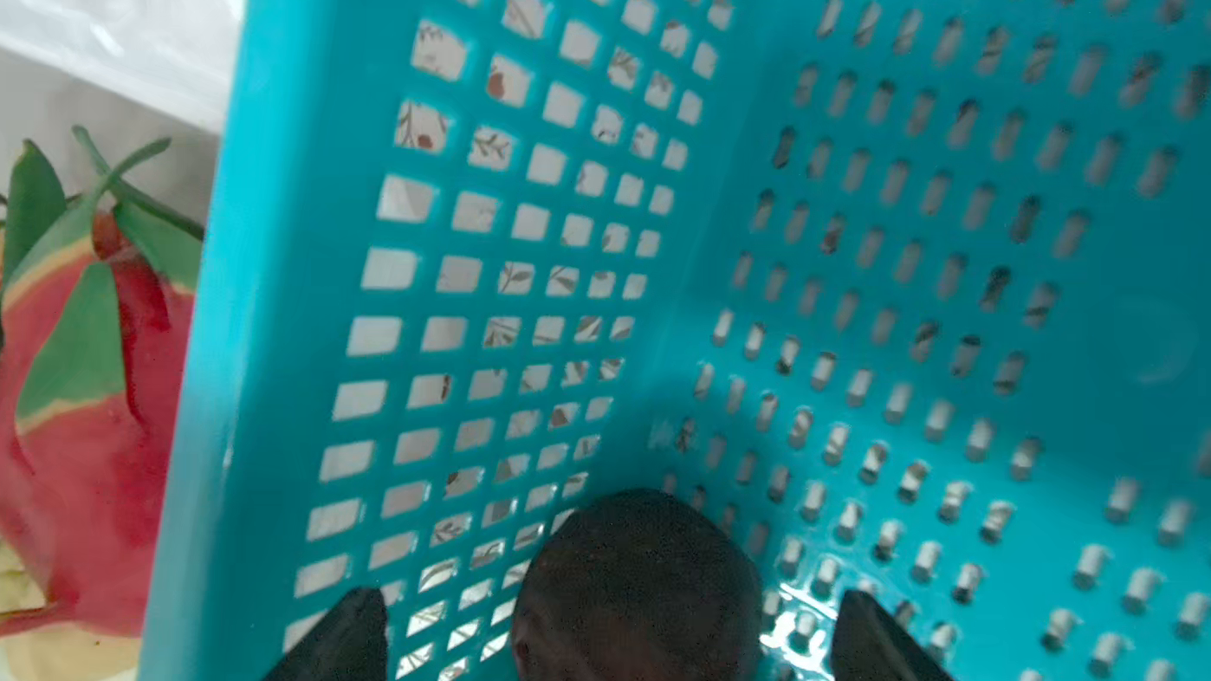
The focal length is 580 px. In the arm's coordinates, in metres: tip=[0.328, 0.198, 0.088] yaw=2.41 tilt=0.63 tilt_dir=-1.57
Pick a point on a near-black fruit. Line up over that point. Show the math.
Near-black fruit: at (630, 643)
Where the gripper would land: (701, 507)
Gap right in the picture ~ -0.005 m
Gap up in the picture ~ -0.017 m
Picture right, in the arm's axes = (cos(yaw), sin(yaw)) = (cos(2.41), sin(2.41)) = (-0.744, 0.668)
Picture up, in the arm's axes = (-sin(yaw), cos(yaw)) = (-0.668, -0.744)
Move = gap right * picture right + gap up * picture up = -0.005 * (-0.744, 0.668) + (-0.017) * (-0.668, -0.744) = (0.015, 0.009) m
Goal = tip + move = (0.328, 0.198) + (0.015, 0.009) = (0.343, 0.207) m
Distance to move = sqrt(0.015**2 + 0.009**2) = 0.017 m
Lined up already (within 0.02 m)? 0.017 < 0.02, so yes
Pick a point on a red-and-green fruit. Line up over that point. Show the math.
Red-and-green fruit: at (73, 398)
Where the gripper would land: (701, 507)
Gap right in the picture ~ -0.140 m
Gap up in the picture ~ 0.026 m
Picture right, in the arm's axes = (cos(yaw), sin(yaw)) = (cos(2.41), sin(2.41)) = (-0.744, 0.668)
Picture up, in the arm's axes = (-sin(yaw), cos(yaw)) = (-0.668, -0.744)
Move = gap right * picture right + gap up * picture up = -0.140 * (-0.744, 0.668) + 0.026 * (-0.668, -0.744) = (0.087, -0.113) m
Goal = tip + move = (0.328, 0.198) + (0.087, -0.113) = (0.415, 0.085) m
Distance to move = sqrt(0.087**2 + (-0.113)**2) = 0.143 m
Lined up already (within 0.02 m)? 0.143 >= 0.02, so no
